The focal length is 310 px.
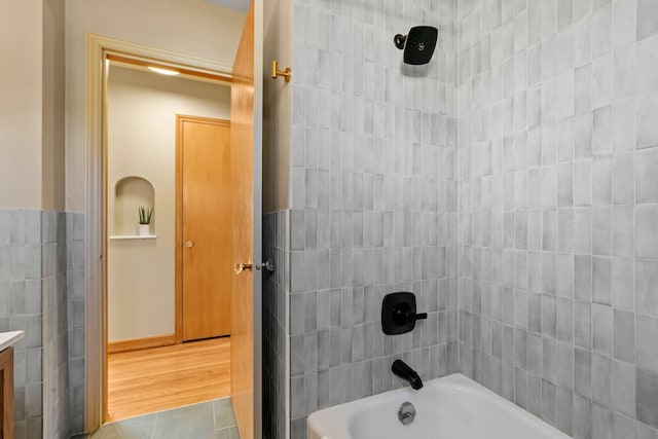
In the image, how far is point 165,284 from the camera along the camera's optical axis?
123 inches

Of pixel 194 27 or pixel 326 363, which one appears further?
pixel 194 27

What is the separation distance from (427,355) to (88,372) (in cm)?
191

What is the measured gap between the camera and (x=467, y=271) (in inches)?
56.1

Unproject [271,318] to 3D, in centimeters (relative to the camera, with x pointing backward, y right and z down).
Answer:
(-145, -27, 46)

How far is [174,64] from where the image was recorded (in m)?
2.01

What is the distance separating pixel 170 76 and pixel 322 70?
8.63ft

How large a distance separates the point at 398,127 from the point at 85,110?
5.86 ft

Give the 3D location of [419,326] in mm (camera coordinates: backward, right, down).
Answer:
(-1393, 411, 483)

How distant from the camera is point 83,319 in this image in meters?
1.78

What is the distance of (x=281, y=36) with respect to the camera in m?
1.35

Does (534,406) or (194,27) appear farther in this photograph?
(194,27)

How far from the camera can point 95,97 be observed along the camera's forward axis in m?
1.81

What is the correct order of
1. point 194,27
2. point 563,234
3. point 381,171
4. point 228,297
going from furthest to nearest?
point 228,297 → point 194,27 → point 381,171 → point 563,234

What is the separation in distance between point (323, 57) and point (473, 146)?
2.51 ft

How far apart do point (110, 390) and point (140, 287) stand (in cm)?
102

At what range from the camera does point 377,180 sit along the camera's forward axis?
1.29 metres

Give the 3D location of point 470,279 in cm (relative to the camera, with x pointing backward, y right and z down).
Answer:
(-141, 65, 27)

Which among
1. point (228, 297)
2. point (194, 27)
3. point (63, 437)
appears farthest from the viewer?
point (228, 297)

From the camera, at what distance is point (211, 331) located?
128 inches

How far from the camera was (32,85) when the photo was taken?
4.92 ft

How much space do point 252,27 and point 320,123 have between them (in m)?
0.56

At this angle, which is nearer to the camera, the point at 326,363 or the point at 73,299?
the point at 326,363
